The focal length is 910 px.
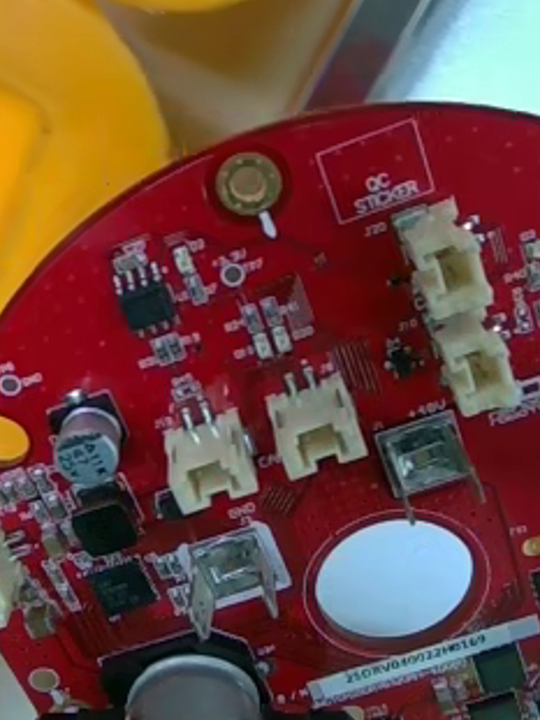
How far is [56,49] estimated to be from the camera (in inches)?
4.48

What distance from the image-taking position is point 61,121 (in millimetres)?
118

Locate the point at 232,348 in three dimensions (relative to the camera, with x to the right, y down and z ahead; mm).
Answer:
(-4, -1, 100)

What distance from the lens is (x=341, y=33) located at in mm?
155

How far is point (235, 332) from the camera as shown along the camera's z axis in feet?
0.327

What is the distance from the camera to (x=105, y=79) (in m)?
0.117

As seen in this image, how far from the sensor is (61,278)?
0.316 feet

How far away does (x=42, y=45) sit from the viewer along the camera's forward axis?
0.113 m

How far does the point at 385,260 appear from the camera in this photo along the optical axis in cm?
9.8

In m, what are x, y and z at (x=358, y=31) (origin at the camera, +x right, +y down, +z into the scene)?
(0.015, -0.057, 0.155)

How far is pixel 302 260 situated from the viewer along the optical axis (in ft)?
0.318
